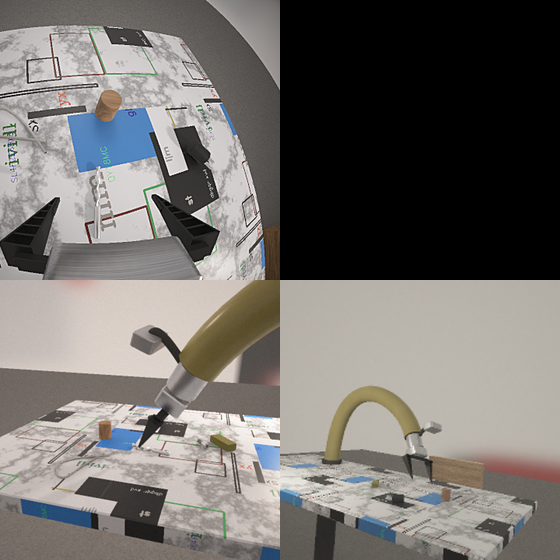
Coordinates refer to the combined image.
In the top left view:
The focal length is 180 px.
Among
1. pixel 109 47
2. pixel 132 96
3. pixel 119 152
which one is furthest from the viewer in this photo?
pixel 109 47

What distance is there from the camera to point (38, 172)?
0.17 meters

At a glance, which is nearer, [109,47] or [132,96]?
[132,96]

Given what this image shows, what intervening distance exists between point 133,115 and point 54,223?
0.18 metres

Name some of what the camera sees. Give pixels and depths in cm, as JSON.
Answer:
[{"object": "charger", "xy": [200, 153], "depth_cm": 25.7}, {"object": "cylinder", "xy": [108, 105], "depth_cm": 20.2}]

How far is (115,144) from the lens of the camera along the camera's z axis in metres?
0.23

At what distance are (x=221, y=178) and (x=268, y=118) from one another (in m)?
2.42

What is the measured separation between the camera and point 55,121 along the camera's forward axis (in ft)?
0.67

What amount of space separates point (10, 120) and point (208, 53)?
7.376 feet

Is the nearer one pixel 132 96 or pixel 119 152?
pixel 119 152

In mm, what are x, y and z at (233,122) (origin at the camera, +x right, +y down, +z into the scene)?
(878, -155, 1498)

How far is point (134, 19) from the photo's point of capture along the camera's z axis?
156.3cm

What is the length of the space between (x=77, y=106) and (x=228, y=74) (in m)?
2.17

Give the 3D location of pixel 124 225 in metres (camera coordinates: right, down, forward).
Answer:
(-0.015, 0.101, 0.192)

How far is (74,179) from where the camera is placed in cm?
18.8

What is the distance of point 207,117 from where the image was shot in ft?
1.09

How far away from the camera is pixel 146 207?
0.21 m

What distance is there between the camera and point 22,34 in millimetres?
234
